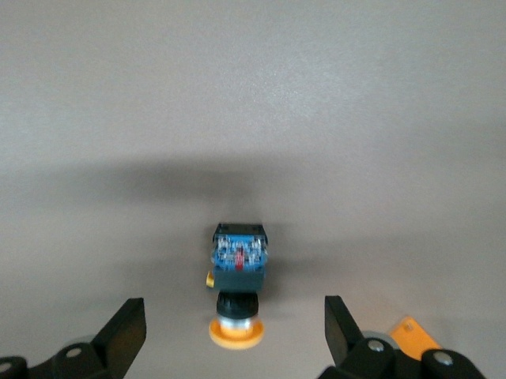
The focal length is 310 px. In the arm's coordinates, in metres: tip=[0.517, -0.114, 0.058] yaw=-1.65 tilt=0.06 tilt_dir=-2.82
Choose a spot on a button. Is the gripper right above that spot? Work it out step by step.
Button: at (238, 272)
Spot straight below the gripper: (236, 272)
Error right in the picture: about 0.001 m
Error up in the picture: about 0.000 m
Picture right, in the arm's axes = (cos(yaw), sin(yaw)) = (cos(-1.65), sin(-1.65)) = (-0.079, -0.997)
Picture up, in the arm's axes = (-sin(yaw), cos(yaw)) = (0.997, -0.079)
Move = error right * picture right + error up * picture up = 0.001 * (-0.079, -0.997) + 0.000 * (0.997, -0.079) = (0.000, -0.001) m
Goal = tip + move = (0.517, -0.114) + (0.000, -0.001) = (0.517, -0.115) m
Distance to move = sqrt(0.000^2 + (-0.001)^2) = 0.001 m
Lined up (within 0.02 m)? 0.001 < 0.02, so yes
